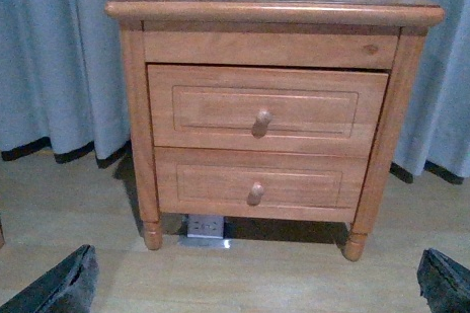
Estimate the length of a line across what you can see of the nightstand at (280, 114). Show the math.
Real span ≈ 41.7 cm
Endpoints: (128, 106), (401, 121)
Span in pixels = √((401 − 128)² + (121 − 106)²) = 273 px
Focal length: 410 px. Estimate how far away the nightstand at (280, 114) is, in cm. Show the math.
Distance = focal length × real span / span in pixels = 410 × 41.7 / 273 = 62.6 cm
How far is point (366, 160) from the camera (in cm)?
65.8
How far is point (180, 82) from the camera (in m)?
0.611
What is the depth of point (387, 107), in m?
0.599
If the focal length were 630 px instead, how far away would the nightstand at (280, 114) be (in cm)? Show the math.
Distance = focal length × real span / span in pixels = 630 × 41.7 / 273 = 96.2 cm
